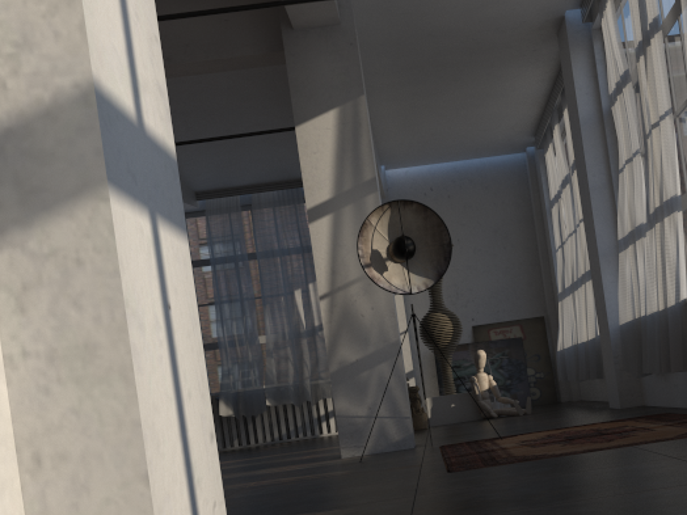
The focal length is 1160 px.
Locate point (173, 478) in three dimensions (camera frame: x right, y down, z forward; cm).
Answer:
(-20, 26, 139)

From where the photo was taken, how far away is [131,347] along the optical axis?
51.4 inches

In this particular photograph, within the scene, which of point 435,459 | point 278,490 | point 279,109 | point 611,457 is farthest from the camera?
point 279,109

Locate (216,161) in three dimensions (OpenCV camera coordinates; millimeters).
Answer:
(-1694, -1282, 16505)

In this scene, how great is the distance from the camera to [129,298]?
1.33 meters

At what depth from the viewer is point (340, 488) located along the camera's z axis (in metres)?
5.92

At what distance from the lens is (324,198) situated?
9.55 metres

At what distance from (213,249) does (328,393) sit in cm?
297

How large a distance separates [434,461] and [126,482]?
5.82 m

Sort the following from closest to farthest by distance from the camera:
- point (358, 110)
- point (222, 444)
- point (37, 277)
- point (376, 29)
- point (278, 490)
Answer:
point (37, 277) < point (278, 490) < point (358, 110) < point (376, 29) < point (222, 444)

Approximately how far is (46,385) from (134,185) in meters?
0.28

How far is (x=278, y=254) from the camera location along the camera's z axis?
18.4 meters

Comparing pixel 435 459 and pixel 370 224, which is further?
pixel 370 224

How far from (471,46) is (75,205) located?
11422mm

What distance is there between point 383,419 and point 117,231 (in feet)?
26.6

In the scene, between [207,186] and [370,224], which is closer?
[370,224]

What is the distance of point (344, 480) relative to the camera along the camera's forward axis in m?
6.51

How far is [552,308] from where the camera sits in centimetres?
1776

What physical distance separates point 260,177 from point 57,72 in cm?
1660

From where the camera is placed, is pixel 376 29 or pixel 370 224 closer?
pixel 370 224

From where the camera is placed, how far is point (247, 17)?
993 centimetres

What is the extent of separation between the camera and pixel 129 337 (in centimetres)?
130

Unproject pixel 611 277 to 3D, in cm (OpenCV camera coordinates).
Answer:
(265, 18, 1135)
